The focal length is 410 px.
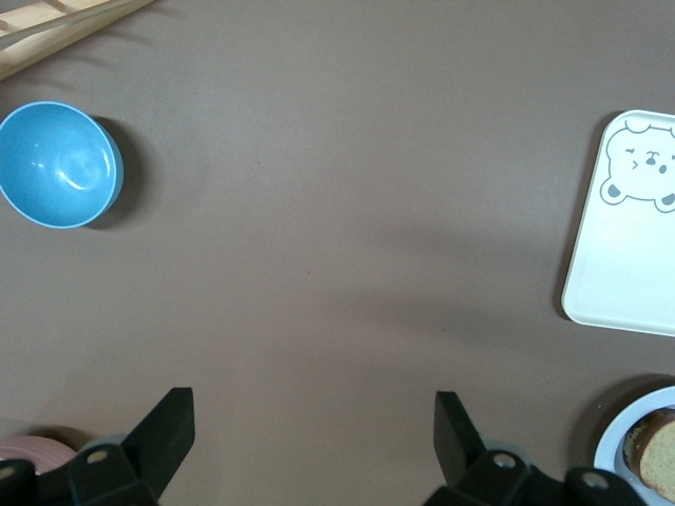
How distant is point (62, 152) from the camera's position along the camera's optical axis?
46.8cm

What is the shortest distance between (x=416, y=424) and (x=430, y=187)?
317 mm

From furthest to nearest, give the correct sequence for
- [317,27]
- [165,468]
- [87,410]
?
[87,410] → [317,27] → [165,468]

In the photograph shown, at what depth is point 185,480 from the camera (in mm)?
564

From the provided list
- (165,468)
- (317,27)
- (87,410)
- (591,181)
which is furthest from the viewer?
(87,410)

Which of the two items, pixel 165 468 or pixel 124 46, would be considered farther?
pixel 124 46

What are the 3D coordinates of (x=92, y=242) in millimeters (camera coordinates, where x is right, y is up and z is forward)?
(-309, 18, 504)

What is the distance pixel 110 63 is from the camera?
18.38 inches

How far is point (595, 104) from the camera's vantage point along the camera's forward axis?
48.1 cm

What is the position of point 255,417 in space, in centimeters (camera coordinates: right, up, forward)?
(-11.5, -21.6, 54.9)

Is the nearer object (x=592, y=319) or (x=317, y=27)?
(x=317, y=27)

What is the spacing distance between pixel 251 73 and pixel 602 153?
1.405 feet

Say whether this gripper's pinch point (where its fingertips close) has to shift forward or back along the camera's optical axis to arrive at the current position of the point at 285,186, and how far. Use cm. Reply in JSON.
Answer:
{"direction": "forward", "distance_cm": 33.0}

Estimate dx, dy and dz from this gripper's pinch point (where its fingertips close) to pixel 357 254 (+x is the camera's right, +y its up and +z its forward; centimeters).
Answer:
(3.0, 6.6, 34.6)

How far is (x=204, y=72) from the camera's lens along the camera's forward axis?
470mm

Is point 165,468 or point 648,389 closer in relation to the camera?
point 165,468

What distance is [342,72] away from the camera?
472 mm

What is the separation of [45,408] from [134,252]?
25.3cm

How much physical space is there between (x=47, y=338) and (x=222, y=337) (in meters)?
0.227

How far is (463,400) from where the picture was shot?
21.52 inches

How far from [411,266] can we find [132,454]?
1.402 feet

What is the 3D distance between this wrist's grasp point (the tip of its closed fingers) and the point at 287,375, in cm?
39.0

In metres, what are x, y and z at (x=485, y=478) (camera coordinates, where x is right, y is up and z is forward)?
(0.036, -0.054, 0.100)

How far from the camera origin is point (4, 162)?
17.25 inches

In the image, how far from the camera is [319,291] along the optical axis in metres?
0.518

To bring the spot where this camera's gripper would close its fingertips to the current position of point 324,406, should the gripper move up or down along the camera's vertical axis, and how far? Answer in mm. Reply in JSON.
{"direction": "down", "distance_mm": 137}

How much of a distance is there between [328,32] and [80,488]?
0.485m
